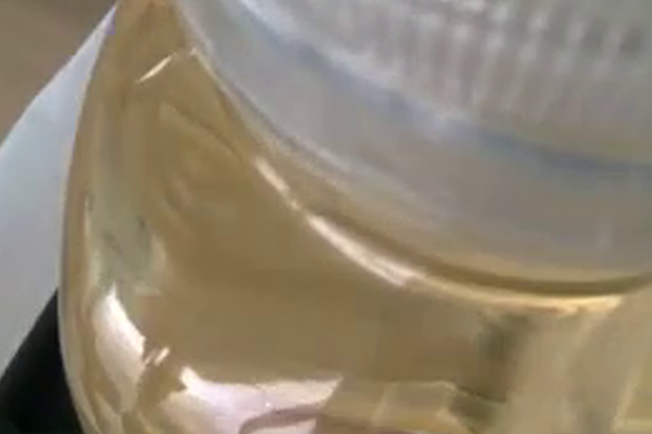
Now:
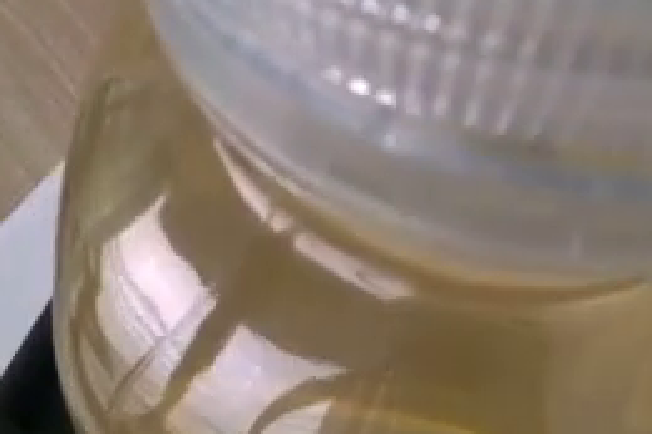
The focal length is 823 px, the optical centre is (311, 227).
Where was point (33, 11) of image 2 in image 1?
out of view
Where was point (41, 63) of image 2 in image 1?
out of view
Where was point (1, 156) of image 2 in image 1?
out of view
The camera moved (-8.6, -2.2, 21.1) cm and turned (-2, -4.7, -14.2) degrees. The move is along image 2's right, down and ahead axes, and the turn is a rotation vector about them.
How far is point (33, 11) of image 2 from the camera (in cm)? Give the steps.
Match in image 1: out of view, so can't triangulate
Estimated depth: about 36.2 cm
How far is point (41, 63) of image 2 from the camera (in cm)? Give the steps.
Match in image 1: out of view, so can't triangulate
Estimated depth: about 34.0 cm
